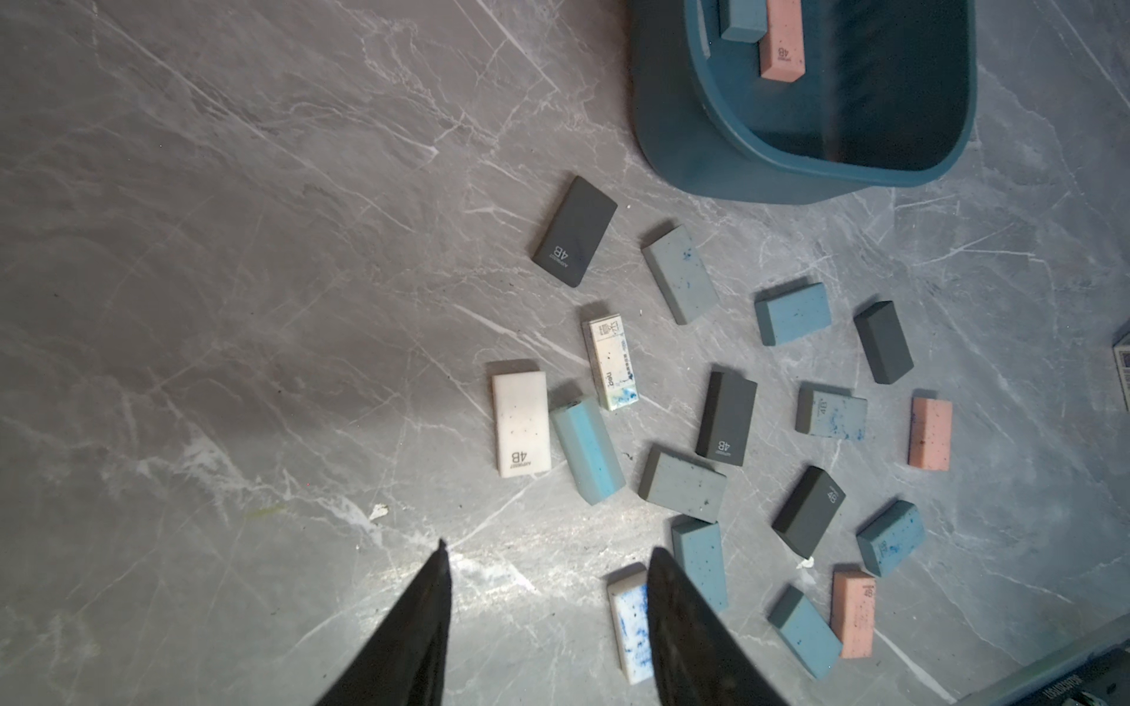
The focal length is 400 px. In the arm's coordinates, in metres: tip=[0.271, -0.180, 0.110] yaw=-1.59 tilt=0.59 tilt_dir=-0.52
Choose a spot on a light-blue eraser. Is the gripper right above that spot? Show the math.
Light-blue eraser: at (587, 456)
Where the gripper would land: (489, 469)
Error right in the image: about 0.043 m
Error up in the image: about 0.006 m
Image right, in the arm's axes = (cos(yaw), sin(yaw)) = (cos(-1.59), sin(-1.59)) = (-0.019, -1.000)
Image up, in the arm's axes = (-sin(yaw), cos(yaw)) = (1.000, -0.019)
Move = error right * image right + error up * image up = 0.043 * (-0.019, -1.000) + 0.006 * (1.000, -0.019) = (0.005, -0.043) m
New position = tip + move = (0.271, -0.180) + (0.005, -0.043) = (0.276, -0.223) m
Length of the move = sqrt(0.005^2 + (-0.043)^2) = 0.043 m
Lined up (within 0.02 m)? 0.043 >= 0.02, so no
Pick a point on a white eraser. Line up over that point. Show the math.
White eraser: at (520, 425)
Where the gripper would land: (489, 469)
Error right in the image: about 0.013 m
Error up in the image: about 0.020 m
Image right, in the arm's axes = (cos(yaw), sin(yaw)) = (cos(-1.59), sin(-1.59)) = (-0.019, -1.000)
Image up, in the arm's axes = (-sin(yaw), cos(yaw)) = (1.000, -0.019)
Move = error right * image right + error up * image up = 0.013 * (-0.019, -1.000) + 0.020 * (1.000, -0.019) = (0.020, -0.013) m
New position = tip + move = (0.271, -0.180) + (0.020, -0.013) = (0.291, -0.193) m
Length of the move = sqrt(0.020^2 + (-0.013)^2) = 0.024 m
Already lined up (within 0.02 m)? 0.024 >= 0.02, so no
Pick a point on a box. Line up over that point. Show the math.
Box: at (734, 165)
Where the gripper would land: (489, 469)
Error right in the image: about 0.095 m
Error up in the image: about 0.125 m
Image right, in the arm's axes = (cos(yaw), sin(yaw)) = (cos(-1.59), sin(-1.59)) = (-0.019, -1.000)
Image up, in the arm's axes = (-sin(yaw), cos(yaw)) = (1.000, -0.019)
Move = error right * image right + error up * image up = 0.095 * (-0.019, -1.000) + 0.125 * (1.000, -0.019) = (0.123, -0.097) m
New position = tip + move = (0.271, -0.180) + (0.123, -0.097) = (0.394, -0.277) m
Length of the move = sqrt(0.123^2 + (-0.097)^2) = 0.157 m
Already lined up (within 0.02 m)? 0.157 >= 0.02, so no
